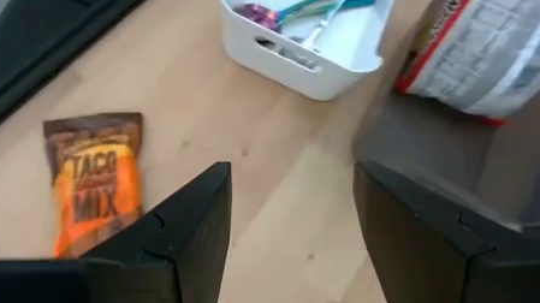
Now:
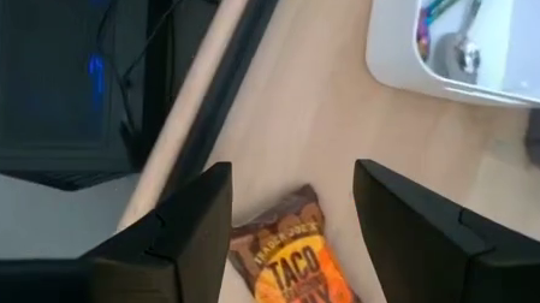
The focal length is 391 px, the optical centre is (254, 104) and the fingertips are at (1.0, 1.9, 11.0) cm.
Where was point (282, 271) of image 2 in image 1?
[81, 163]
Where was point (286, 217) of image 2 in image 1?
[108, 127]
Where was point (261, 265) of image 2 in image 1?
[67, 156]
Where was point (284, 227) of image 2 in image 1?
[102, 134]
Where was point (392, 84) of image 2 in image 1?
[240, 62]
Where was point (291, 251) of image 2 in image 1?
[97, 151]
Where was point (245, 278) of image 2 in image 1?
[52, 166]
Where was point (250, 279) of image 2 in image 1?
[56, 168]
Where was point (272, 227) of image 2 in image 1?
[93, 133]
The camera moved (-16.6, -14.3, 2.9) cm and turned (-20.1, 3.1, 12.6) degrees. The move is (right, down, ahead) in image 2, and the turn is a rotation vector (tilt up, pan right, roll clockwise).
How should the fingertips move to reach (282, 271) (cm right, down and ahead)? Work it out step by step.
In image 1: (81, 163)
Lens distortion: small
Corrected for the turn = (81, 163) rotated by (20.1, -3.1, -12.6) degrees = (59, 65)
Parallax in x = 59 - 282 = -223 px
Pixels from centre = 59 - 254 = -195 px
Depth = (focal length * move right - pixels from centre * move ahead) / parallax = (391 * (-16.6) - (-195) * 2.9) / (-223) = (-6490.6 - (-565.5)) / (-223) = -5925.1 / (-223) = 26.6 cm
Right of the camera = (x - centre x) * depth / focal length = (282 - 254) * 26.6 / 391 = 1.9 cm
Down from the camera = (y - centre y) * depth / focal length = (271 - 104) * 26.6 / 391 = 11.4 cm
Offset = (right, down, depth) - fingertips = (1.9, 11.4, 26.6) - (1.0, 1.9, 11.0) = (0.9, 9.5, 15.6) cm
Between the fingers? no
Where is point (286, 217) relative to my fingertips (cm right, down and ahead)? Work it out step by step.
In image 1: (108, 127)
Lens distortion: small
Corrected for the turn = (108, 127) rotated by (20.1, -3.1, -12.6) degrees = (72, 23)
Parallax in x = 72 - 286 = -214 px
Pixels from centre = 72 - 254 = -182 px
Depth = (focal length * move right - pixels from centre * move ahead) / parallax = (391 * (-16.6) - (-182) * 2.9) / (-214) = (-6490.6 - (-527.8)) / (-214) = -5962.8 / (-214) = 27.9 cm
Right of the camera = (x - centre x) * depth / focal length = (286 - 254) * 27.9 / 391 = 2.3 cm
Down from the camera = (y - centre y) * depth / focal length = (217 - 104) * 27.9 / 391 = 8.1 cm
Offset = (right, down, depth) - fingertips = (2.3, 8.1, 27.9) - (1.0, 1.9, 11.0) = (1.3, 6.2, 16.9) cm
Between the fingers? no
